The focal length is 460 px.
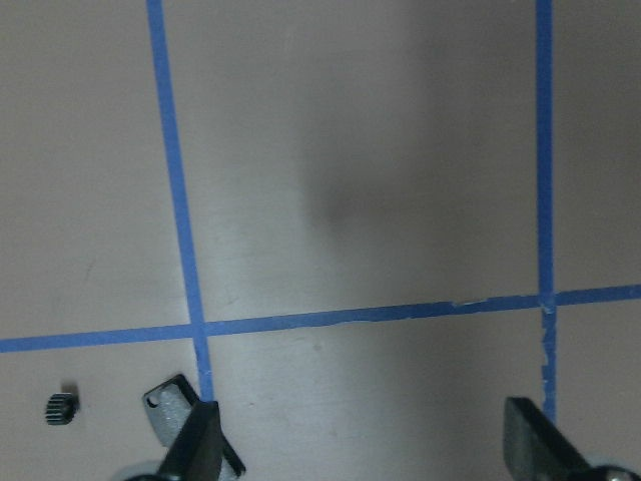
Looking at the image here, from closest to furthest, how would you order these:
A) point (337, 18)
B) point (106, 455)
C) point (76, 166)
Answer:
point (337, 18) → point (76, 166) → point (106, 455)

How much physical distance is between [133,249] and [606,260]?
12.56 inches

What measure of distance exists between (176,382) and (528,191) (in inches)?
10.70

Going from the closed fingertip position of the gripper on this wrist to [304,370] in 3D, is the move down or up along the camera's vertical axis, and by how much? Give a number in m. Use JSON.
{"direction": "down", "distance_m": 0.033}

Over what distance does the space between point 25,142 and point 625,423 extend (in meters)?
0.46

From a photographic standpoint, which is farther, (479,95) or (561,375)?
(561,375)

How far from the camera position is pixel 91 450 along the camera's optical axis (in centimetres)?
34.4

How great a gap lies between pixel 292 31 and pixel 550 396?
302mm

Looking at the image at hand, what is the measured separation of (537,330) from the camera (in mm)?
319

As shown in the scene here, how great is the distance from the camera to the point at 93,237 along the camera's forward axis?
1.043ft

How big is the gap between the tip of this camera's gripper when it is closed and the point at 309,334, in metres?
0.17

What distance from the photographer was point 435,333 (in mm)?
321

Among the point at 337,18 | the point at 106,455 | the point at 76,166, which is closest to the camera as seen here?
the point at 337,18

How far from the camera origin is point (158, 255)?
1.045ft

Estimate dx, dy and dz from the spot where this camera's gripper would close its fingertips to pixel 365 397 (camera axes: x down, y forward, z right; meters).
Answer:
(0.053, 0.171, 0.017)

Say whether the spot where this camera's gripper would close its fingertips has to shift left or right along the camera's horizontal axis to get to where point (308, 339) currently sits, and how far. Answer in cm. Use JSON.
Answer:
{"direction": "left", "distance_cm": 2.2}

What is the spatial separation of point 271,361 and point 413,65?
21.9 cm

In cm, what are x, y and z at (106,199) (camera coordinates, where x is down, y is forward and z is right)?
(-2.9, 31.3, -14.6)

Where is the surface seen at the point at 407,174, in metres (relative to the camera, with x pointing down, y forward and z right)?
(-0.044, 0.304, 0.055)

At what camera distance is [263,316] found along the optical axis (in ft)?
1.06

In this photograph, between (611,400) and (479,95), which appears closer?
(479,95)

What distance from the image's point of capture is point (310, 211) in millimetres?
310

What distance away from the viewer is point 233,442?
340mm

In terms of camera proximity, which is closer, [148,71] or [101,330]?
[148,71]

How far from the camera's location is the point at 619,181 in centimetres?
30.1

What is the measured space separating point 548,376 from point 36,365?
0.36m

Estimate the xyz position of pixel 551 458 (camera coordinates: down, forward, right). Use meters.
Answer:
(0.053, 0.114, 0.056)
